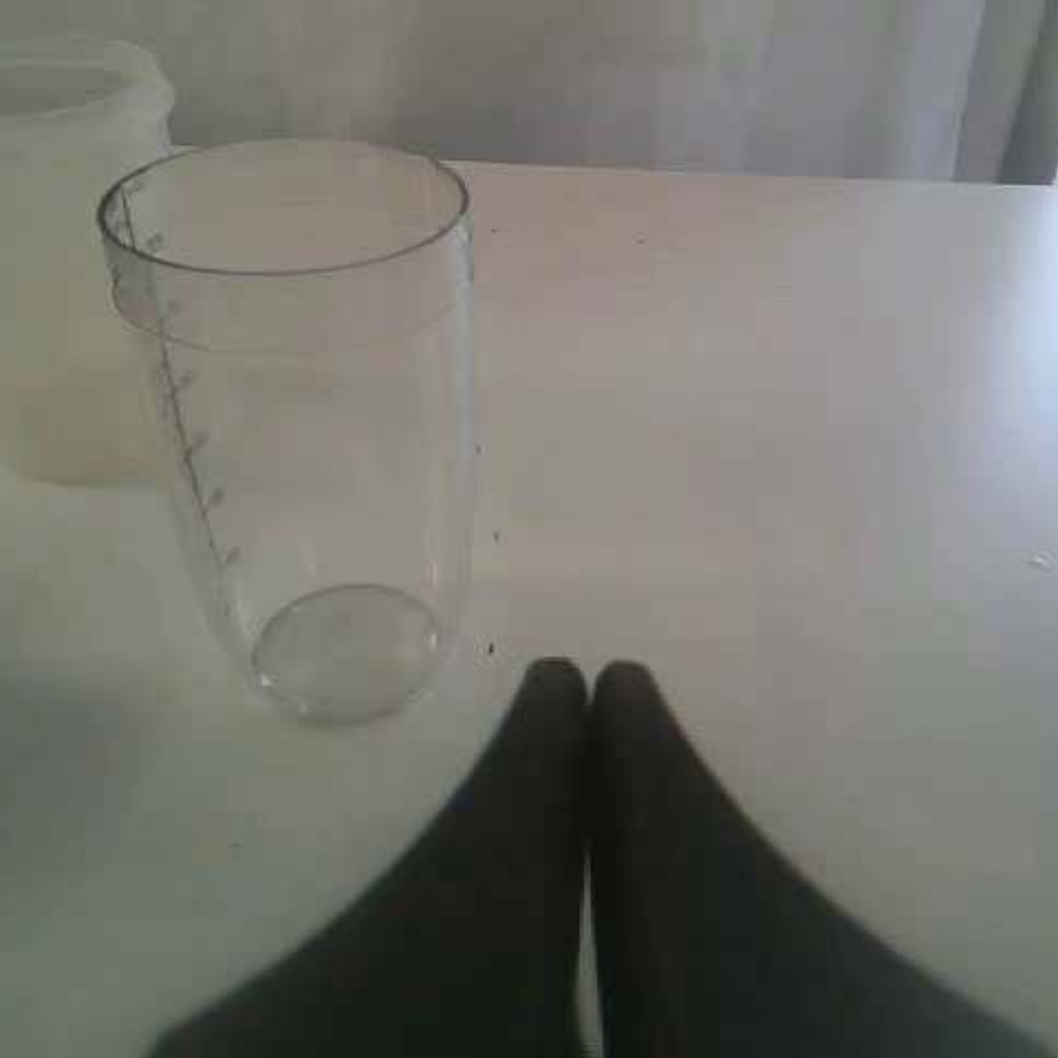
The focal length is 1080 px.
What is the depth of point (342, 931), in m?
0.07
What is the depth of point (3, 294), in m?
0.39
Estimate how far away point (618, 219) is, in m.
0.67
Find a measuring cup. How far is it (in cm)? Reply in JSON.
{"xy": [307, 419], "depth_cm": 26.2}
